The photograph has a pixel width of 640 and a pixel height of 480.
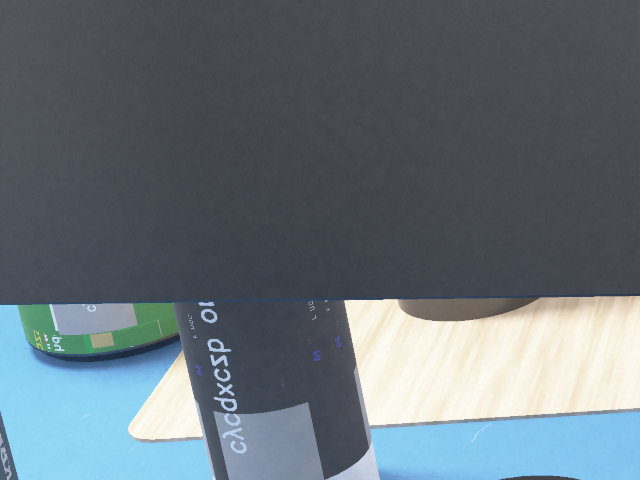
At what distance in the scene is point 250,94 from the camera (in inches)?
17.68

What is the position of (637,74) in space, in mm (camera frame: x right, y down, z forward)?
(64, -33, 412)

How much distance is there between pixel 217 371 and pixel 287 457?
3.1 centimetres

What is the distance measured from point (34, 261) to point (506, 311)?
23.8 centimetres

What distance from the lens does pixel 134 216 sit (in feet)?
1.556

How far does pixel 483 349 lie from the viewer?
0.664m

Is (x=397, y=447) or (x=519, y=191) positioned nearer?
(x=519, y=191)

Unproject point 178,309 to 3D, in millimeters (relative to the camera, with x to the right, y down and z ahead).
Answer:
(-39, 19, 560)

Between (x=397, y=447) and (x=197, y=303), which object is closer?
(x=197, y=303)

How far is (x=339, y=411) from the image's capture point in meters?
0.565

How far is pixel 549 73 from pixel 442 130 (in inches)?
1.10

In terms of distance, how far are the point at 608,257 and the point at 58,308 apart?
1.043 ft

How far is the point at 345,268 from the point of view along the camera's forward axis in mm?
457

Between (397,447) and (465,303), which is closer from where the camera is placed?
(397,447)

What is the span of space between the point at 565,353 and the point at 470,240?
0.705 feet

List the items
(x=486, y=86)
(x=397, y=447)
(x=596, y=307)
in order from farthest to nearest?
(x=596, y=307)
(x=397, y=447)
(x=486, y=86)

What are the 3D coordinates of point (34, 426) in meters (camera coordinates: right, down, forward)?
(-0.094, 0.061, 0.677)

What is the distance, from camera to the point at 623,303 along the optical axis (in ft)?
2.222

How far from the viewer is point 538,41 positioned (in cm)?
41.7

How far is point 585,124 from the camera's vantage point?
420 mm

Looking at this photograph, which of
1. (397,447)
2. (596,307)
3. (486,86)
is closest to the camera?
(486,86)

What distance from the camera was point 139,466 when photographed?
0.633 metres

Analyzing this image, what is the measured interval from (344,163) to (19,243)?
0.297ft
